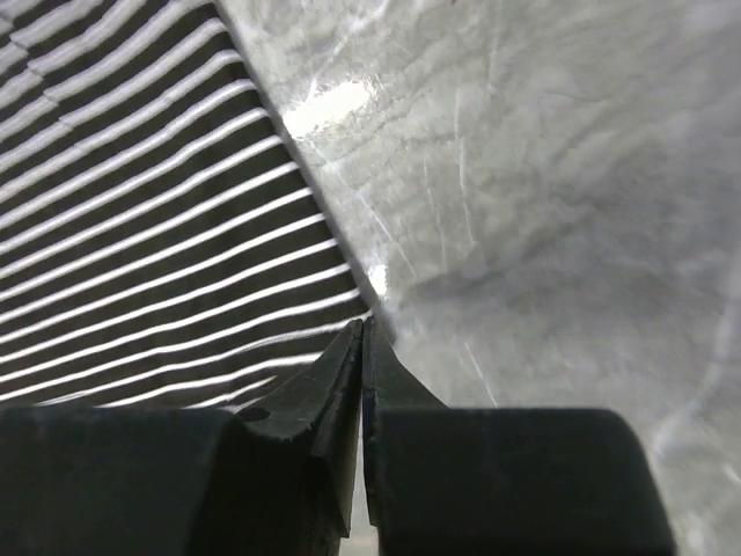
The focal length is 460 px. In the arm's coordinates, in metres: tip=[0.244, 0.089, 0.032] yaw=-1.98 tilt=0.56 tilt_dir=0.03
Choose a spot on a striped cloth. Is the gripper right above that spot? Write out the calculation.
Striped cloth: pixel (176, 271)
Going straight down, the gripper lands at: (383, 302)
Error right in the picture ≈ -0.087 m
Error up in the picture ≈ 0.006 m
Picture right, in the arm's axes = (cos(yaw), sin(yaw)) = (cos(-1.98), sin(-1.98)) = (-0.398, -0.917)
Picture up, in the arm's axes = (-sin(yaw), cos(yaw)) = (0.917, -0.398)
Move = error right × picture right + error up × picture up = -0.087 × (-0.398, -0.917) + 0.006 × (0.917, -0.398) = (0.040, 0.077) m
New position = tip + move = (0.244, 0.089) + (0.040, 0.077) = (0.284, 0.166) m
Length of the move = √(0.040² + 0.077²) = 0.087 m
Lined up (within 0.02 m)? 0.087 ≥ 0.02, so no
